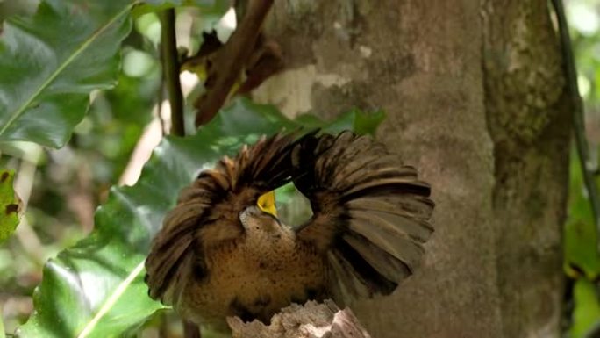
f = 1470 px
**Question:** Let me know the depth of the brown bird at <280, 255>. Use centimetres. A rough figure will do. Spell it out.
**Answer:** ninety-seven centimetres

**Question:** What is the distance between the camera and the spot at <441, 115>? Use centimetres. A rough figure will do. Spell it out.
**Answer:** one hundred thirty centimetres

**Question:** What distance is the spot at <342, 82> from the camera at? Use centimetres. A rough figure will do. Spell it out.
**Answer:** one hundred thirty-one centimetres

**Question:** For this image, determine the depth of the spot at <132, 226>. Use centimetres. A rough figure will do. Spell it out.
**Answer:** one hundred twenty-four centimetres

